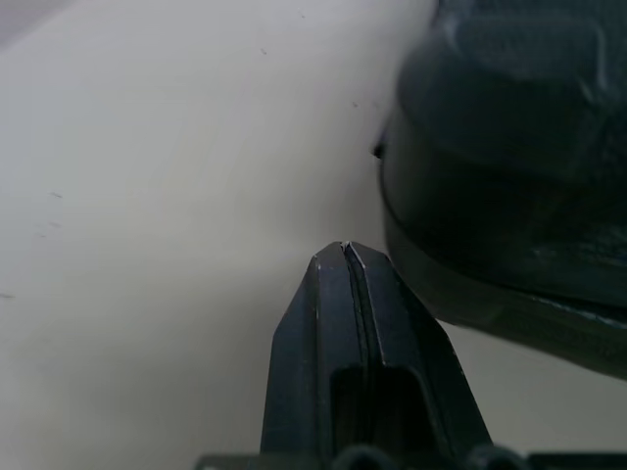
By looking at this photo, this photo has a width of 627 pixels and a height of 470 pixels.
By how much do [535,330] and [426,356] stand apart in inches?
0.92

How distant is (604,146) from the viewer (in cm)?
9.3

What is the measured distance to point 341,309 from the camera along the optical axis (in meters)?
0.067

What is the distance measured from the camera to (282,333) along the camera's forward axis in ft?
0.215

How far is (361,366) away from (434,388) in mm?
11

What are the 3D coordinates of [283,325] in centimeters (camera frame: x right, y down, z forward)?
(-0.5, 1.6, 6.7)

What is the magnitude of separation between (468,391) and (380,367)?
0.014 metres

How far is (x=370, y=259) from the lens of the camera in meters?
0.078

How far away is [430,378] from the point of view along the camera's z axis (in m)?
0.058

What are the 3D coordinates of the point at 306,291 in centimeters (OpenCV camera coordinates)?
(-0.1, 1.0, 7.3)

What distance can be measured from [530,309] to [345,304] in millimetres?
33

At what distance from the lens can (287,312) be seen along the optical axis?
0.070m

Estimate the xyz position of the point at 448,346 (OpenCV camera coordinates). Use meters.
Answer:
(0.022, 0.018, 0.063)

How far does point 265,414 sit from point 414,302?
3.2cm

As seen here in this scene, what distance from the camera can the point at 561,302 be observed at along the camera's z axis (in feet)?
0.215

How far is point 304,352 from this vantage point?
0.205 feet

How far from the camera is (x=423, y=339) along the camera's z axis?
0.208 ft
